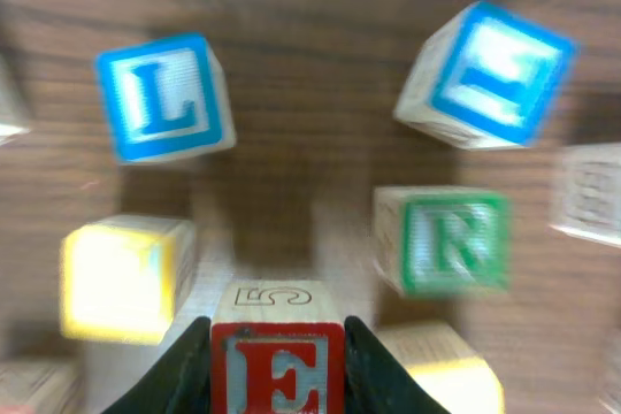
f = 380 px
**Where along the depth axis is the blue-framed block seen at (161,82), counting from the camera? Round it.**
It's roughly 4 inches from the lens.

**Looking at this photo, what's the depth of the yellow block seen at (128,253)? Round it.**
The yellow block seen at (128,253) sits about 4 inches away.

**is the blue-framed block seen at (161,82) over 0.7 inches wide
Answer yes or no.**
yes

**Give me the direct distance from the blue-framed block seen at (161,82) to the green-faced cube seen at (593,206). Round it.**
It's about 5 inches.

